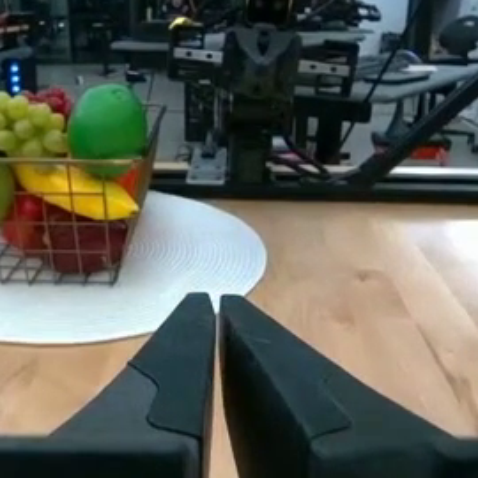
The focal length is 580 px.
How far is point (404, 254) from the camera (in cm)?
57.9
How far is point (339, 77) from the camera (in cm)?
56.9
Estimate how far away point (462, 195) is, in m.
0.72
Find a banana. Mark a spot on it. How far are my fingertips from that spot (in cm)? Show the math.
Where the fingertips would meet: pixel (213, 329), depth ≈ 11.0 cm
Banana: pixel (91, 197), depth ≈ 48.5 cm
Forward = object depth − fingertip depth = 48.5 − 11.0 = 37.5 cm
Right of the fingertips ≈ -6.8 cm
Down from the fingertips ≈ -4.6 cm
Total distance = √(forward² + right² + down²) = √(37.5² + (-6.8)² + (-4.6)²) = 38.4 cm
